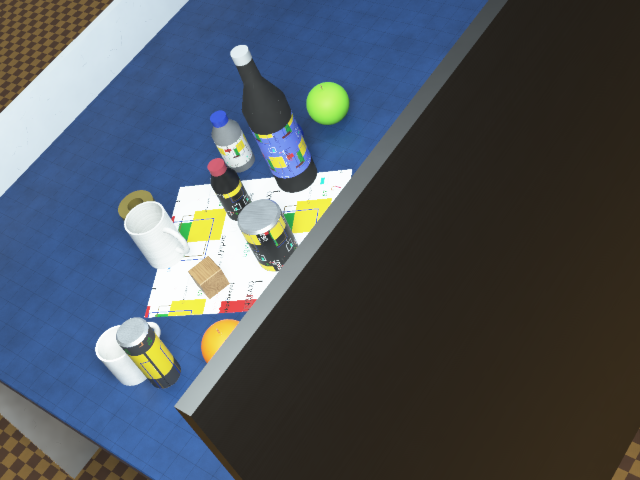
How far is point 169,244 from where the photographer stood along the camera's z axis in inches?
65.55

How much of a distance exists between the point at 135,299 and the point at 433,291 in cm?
74.2

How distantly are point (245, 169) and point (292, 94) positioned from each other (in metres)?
0.20

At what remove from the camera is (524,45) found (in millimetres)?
1070

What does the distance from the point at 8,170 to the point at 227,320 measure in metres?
0.71

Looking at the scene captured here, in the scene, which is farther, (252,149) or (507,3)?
(252,149)

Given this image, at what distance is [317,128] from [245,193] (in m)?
0.21

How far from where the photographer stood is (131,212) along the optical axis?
1669 mm

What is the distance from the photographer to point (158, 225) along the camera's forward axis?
64.11 inches

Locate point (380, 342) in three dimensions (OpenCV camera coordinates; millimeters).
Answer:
(64, 108, 1022)

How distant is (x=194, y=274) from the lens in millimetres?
1610

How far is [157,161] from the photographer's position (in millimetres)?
1881

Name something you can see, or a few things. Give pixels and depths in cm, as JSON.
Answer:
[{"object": "bottle", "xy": [231, 142], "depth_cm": 173.7}]

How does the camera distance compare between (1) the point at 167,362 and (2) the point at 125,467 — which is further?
(2) the point at 125,467

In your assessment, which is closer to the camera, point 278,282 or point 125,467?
point 278,282

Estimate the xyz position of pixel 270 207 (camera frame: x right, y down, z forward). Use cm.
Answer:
(-8.0, -5.2, 156.1)

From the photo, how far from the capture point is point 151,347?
146.2 cm

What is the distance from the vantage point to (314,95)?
1.76 meters
